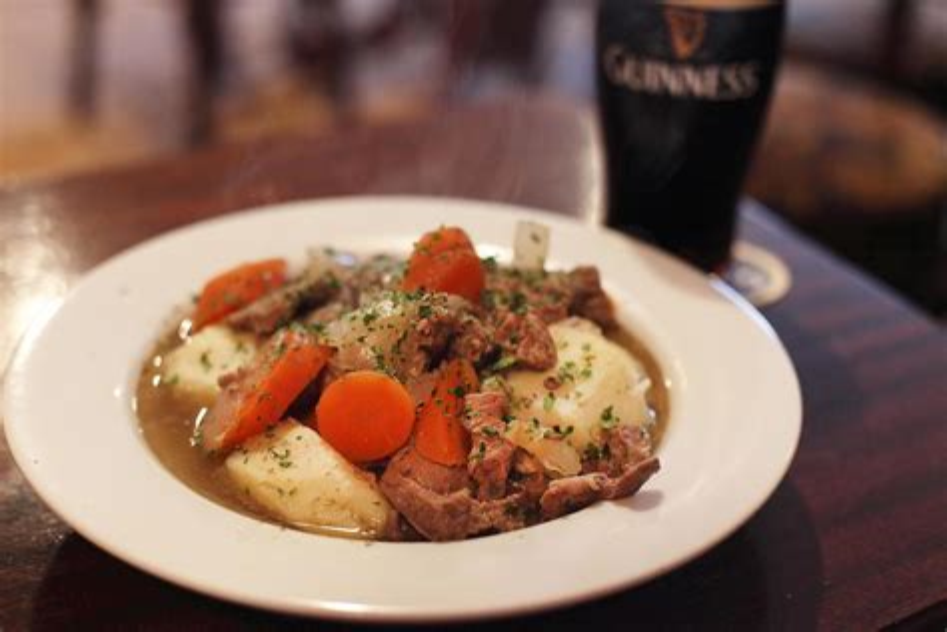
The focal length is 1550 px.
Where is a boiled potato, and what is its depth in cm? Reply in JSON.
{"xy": [308, 483], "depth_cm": 50.5}
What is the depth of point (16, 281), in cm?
67.0
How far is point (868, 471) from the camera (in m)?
0.566
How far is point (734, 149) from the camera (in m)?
0.683
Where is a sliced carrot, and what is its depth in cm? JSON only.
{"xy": [264, 389], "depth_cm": 53.1}
